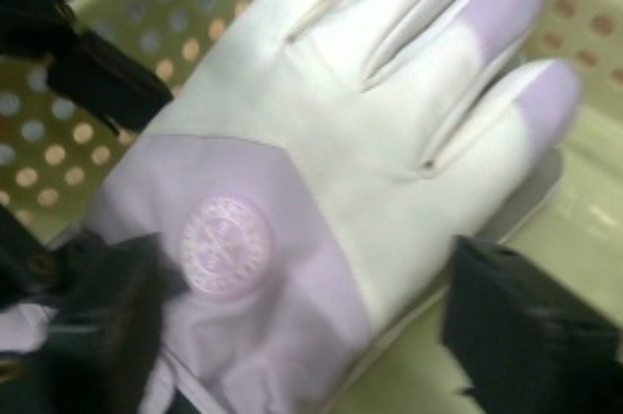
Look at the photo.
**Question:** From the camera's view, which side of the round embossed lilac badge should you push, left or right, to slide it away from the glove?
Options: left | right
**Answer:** right

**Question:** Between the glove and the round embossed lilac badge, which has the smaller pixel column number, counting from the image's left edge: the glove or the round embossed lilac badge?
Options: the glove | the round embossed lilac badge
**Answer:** the round embossed lilac badge

